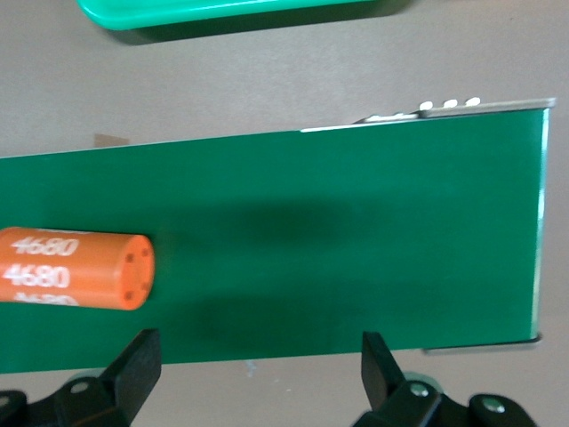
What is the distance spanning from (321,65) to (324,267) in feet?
0.51

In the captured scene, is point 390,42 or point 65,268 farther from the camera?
point 390,42

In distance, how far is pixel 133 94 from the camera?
0.27 metres

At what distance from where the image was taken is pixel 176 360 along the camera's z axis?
0.767 ft

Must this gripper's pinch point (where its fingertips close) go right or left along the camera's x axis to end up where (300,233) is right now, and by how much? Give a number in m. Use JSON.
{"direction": "right", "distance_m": 0.020}

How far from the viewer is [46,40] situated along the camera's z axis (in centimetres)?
26.7

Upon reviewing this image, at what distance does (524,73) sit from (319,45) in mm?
158

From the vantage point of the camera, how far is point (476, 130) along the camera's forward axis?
7.98 inches

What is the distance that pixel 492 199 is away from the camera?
210 mm

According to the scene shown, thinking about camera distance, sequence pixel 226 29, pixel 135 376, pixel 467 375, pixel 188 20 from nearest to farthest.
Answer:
pixel 135 376
pixel 188 20
pixel 226 29
pixel 467 375

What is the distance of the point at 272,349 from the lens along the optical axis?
0.23 m

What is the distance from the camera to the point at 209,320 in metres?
0.23

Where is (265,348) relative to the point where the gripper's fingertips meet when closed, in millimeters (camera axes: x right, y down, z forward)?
(-4, 30, 67)

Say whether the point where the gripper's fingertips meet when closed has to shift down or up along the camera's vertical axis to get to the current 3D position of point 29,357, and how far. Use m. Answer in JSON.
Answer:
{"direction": "down", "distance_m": 0.040}

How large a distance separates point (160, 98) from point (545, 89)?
29.9 cm

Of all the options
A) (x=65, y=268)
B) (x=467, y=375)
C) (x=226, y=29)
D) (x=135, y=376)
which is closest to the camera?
(x=135, y=376)

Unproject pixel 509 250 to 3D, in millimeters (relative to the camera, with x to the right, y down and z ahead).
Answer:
(141, 22, 216)

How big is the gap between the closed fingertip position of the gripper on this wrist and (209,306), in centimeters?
7.5

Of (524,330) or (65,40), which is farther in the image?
(65,40)

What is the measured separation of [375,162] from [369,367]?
0.12m

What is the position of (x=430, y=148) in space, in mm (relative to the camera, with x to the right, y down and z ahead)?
(86, -40, 205)

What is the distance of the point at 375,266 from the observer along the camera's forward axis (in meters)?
0.22

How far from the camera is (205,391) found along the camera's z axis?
12.57 inches

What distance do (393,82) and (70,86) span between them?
255 mm

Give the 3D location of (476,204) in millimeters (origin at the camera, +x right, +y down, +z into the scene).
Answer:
(117, -7, 211)

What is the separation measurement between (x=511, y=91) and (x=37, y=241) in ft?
1.13

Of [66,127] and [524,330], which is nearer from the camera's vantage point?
[524,330]
